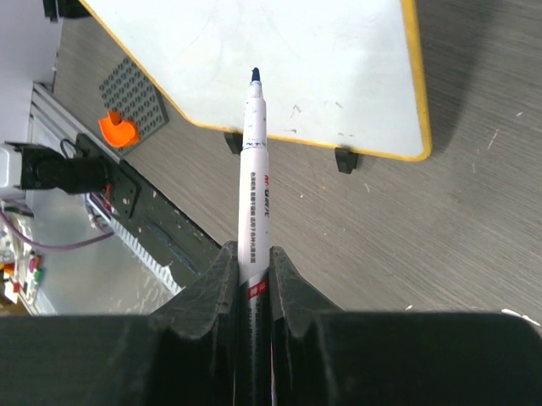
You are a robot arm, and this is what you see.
pixel 535,96 camera depth: 28.1 cm.
pixel 272,64 depth (from camera): 28.9 cm.
depth of pixel 512,262: 30.4 cm.
